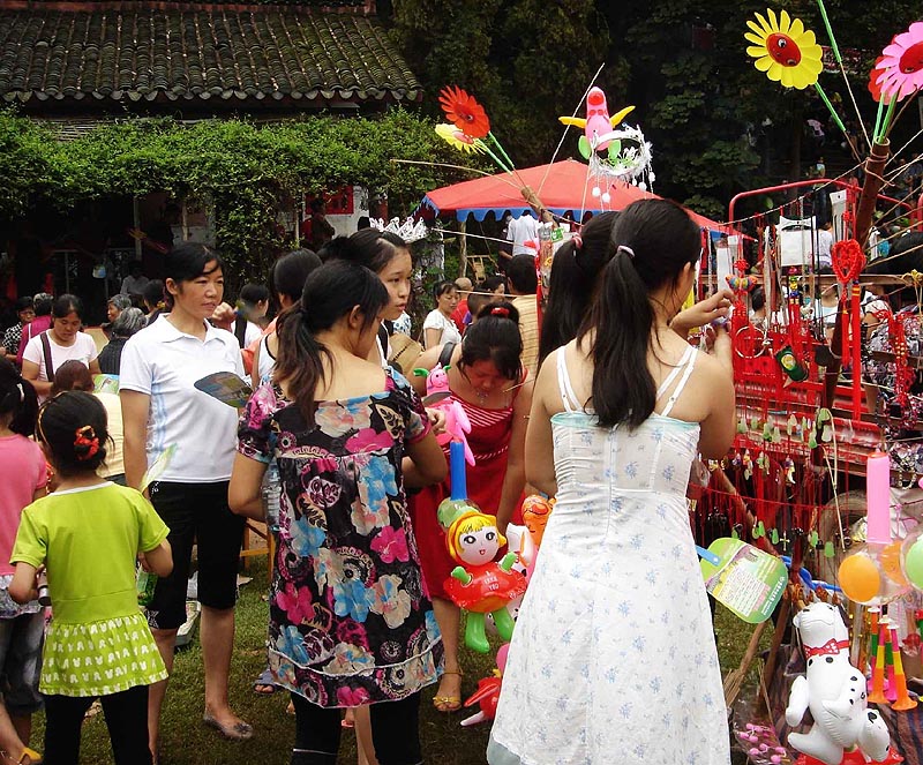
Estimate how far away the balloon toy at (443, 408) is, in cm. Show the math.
Edge pixels: (430, 370), (469, 466)
Actual size ~ 31.4 cm
Size in the image = sqrt((469 - 430)**2 + (466 - 370)**2) = 104 px
Focal length ~ 1130 px
Distance from the camera = focal length * actual size / size in the image = 1130 * 31.4 / 104 = 341.2 cm
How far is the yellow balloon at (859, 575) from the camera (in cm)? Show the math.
Edge pixels: (859, 551), (859, 604)
Actual size ~ 13.3 cm
Size in the image = 604 - 551 = 53 px
Distance from the camera = focal length * actual size / size in the image = 1130 * 13.3 / 53 = 283.6 cm
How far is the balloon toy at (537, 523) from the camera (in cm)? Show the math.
Edge pixels: (552, 499), (536, 547)
Actual size ~ 16.0 cm
Size in the image = sqrt((552 - 536)**2 + (547 - 499)**2) = 51 px
Distance from the camera = focal length * actual size / size in the image = 1130 * 16.0 / 51 = 354.5 cm
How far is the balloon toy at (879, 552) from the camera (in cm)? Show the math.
Edge pixels: (870, 455), (895, 598)
Actual size ~ 36.6 cm
Size in the image = sqrt((895 - 870)**2 + (598 - 455)**2) = 145 px
Distance from the camera = focal length * actual size / size in the image = 1130 * 36.6 / 145 = 285.2 cm
